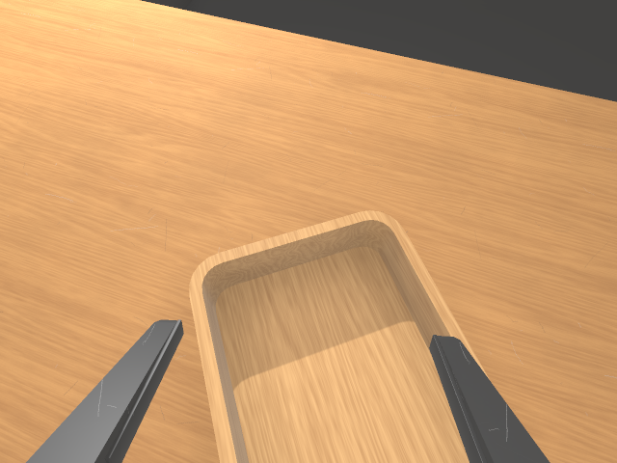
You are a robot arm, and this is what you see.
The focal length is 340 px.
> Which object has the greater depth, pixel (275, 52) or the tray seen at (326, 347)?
Pixel (275, 52).
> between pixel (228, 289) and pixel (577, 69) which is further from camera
Pixel (577, 69).
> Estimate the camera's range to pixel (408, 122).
Approximately 12.5 in.
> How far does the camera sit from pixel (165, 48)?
Approximately 14.5 in.
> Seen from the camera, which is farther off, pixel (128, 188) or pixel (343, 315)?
Pixel (128, 188).
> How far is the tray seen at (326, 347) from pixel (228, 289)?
Approximately 2.9 in.
